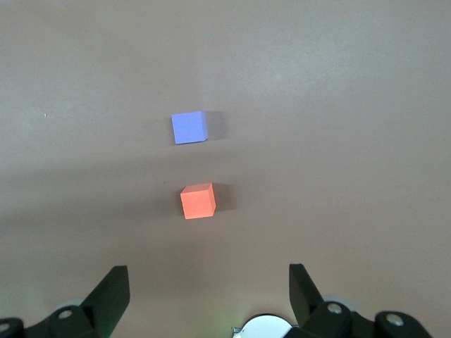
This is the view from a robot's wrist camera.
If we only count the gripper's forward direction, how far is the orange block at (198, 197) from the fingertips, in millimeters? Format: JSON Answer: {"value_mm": 420}
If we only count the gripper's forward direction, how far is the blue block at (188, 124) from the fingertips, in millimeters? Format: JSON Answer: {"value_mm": 401}
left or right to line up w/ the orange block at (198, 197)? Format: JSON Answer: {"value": "left"}
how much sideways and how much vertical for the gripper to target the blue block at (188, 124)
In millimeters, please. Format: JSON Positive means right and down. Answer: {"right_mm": -63, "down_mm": -105}
